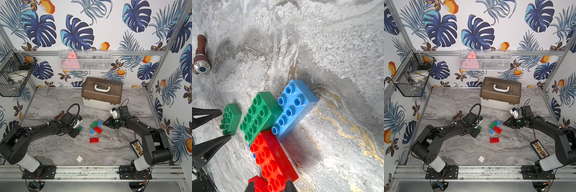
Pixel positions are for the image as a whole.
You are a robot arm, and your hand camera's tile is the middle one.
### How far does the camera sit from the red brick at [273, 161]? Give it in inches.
5.8 inches or so.

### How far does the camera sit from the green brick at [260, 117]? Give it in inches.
6.2 inches or so.

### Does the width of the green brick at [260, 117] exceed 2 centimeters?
Yes.

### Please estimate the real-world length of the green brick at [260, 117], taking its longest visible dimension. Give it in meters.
I'd put the green brick at [260, 117] at 0.065 meters.

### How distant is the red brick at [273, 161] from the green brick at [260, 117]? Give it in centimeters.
~4.8 centimeters

